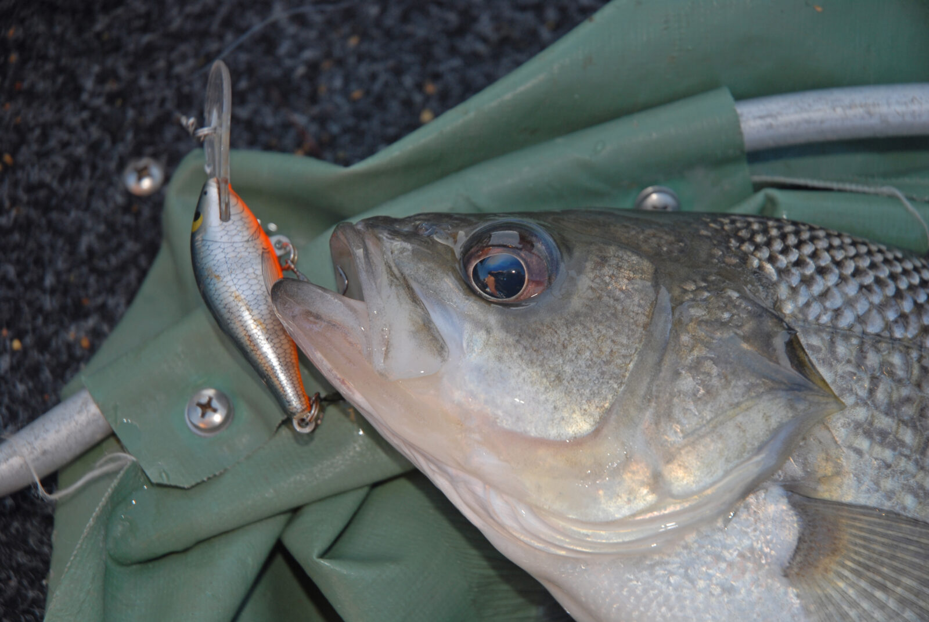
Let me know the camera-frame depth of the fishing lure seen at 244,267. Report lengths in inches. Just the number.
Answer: 9.6
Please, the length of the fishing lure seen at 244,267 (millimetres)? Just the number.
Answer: 82
